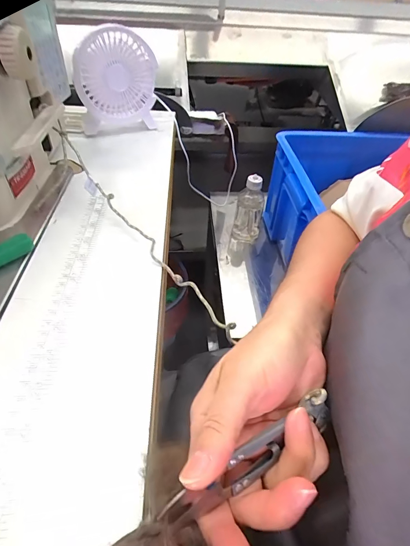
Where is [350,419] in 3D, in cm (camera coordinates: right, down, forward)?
(6.9, 6.9, 15.4)

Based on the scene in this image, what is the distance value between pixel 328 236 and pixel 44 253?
25.7 centimetres

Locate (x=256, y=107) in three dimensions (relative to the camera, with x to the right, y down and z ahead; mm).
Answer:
(359, -1160, 2287)

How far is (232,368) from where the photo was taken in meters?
0.172

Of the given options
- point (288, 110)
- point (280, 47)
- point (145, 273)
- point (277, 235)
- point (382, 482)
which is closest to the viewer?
point (382, 482)

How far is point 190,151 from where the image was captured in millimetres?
1475

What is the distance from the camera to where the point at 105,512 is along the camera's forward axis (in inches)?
7.10

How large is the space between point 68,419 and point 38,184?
0.280 meters

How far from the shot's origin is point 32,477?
0.182 m

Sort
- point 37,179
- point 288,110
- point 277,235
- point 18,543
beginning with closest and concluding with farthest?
point 18,543
point 37,179
point 277,235
point 288,110

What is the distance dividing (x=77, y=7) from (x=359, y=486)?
0.967m

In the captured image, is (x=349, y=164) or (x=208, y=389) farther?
(x=349, y=164)

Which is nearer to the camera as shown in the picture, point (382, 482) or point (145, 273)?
point (382, 482)

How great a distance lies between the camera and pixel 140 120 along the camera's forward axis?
51.2cm

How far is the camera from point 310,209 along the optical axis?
0.540m

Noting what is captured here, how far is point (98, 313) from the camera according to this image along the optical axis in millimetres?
270

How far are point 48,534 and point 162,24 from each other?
39.62 inches

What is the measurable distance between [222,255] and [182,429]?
15.98 inches

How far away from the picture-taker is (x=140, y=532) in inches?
5.47

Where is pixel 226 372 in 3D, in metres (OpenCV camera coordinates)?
(0.012, 0.053, 0.174)

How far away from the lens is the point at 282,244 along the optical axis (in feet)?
2.415

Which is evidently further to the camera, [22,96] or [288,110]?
[288,110]

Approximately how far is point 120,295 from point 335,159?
66.1 centimetres
